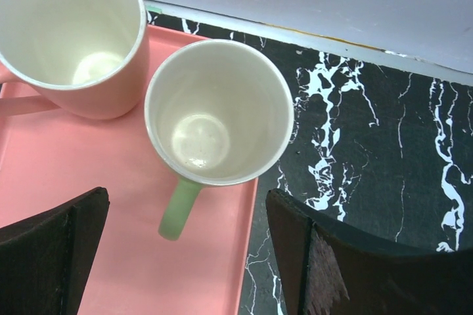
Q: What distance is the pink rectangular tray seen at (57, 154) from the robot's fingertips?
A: Roughly 14.4 cm.
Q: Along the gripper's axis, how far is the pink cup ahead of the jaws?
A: Roughly 11.5 cm ahead of the tips.
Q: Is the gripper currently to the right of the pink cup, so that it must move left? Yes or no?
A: Yes
